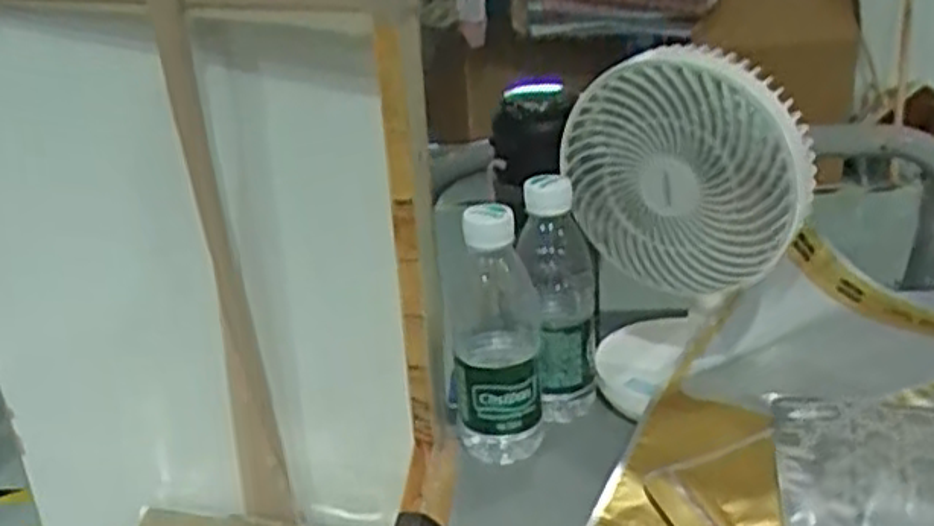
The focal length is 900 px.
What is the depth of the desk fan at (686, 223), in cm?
62.4
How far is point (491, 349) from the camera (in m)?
0.582
